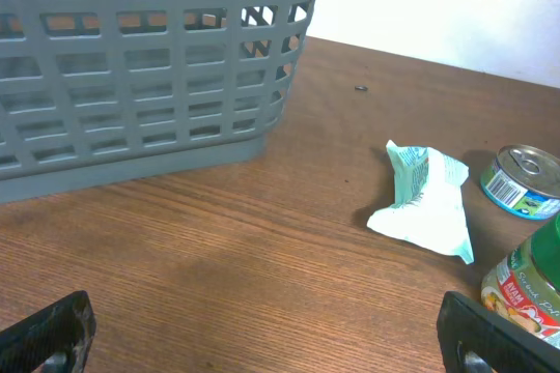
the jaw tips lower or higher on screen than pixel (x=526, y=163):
lower
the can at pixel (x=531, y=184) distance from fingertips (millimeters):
327
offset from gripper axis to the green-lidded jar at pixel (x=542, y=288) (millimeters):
right 166; down 70
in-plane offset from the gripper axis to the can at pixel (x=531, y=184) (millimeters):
right 243; down 57
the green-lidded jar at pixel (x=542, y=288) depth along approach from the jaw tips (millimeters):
88
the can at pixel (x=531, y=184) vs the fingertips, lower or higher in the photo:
higher
